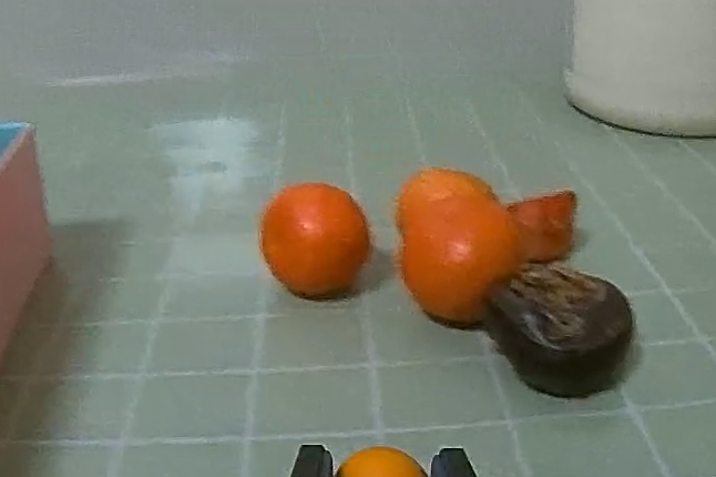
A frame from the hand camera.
what depth is the round orange fruit at (460, 246) at
In centimetres, please. Answer in JSON. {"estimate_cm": 26.3}
Teleop here, how wide is the small orange fruit at (313, 226) so I can set the jaws? In centimetres, please. Answer in JSON. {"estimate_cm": 3.8}
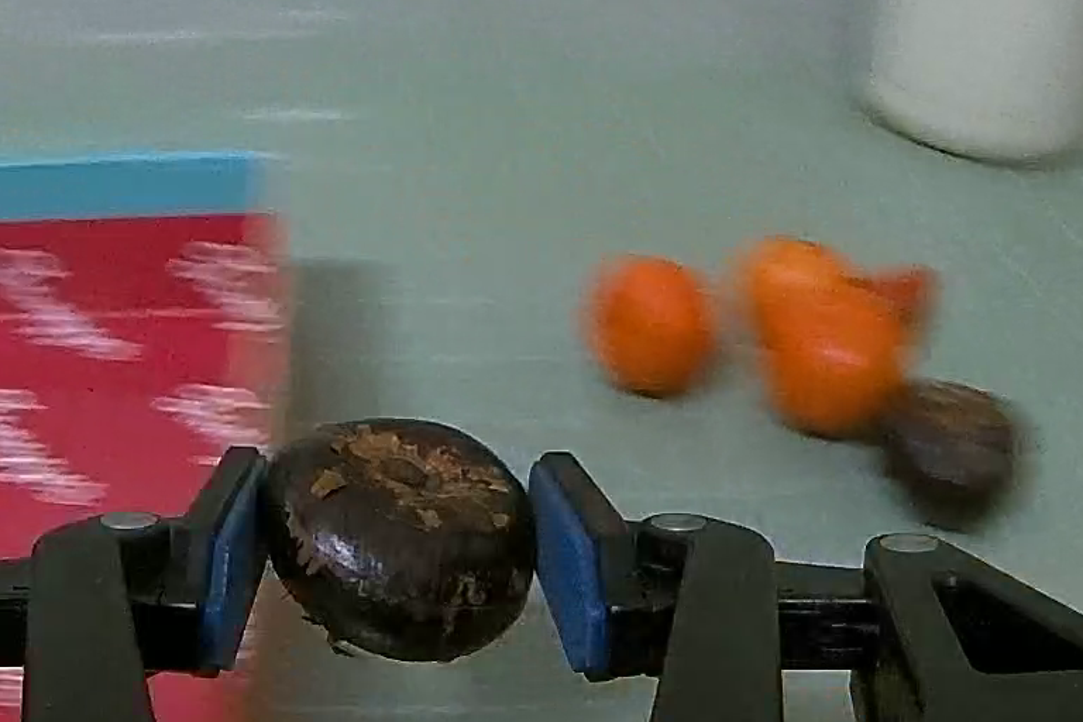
what depth is the round fruit at (650, 320) at
In centimetres, please. Answer in JSON. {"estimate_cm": 29.4}
Teleop here, how wide is the dark brown fruit at (399, 530) so I can set the jaws? In centimetres, please. Answer in JSON. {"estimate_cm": 3.1}
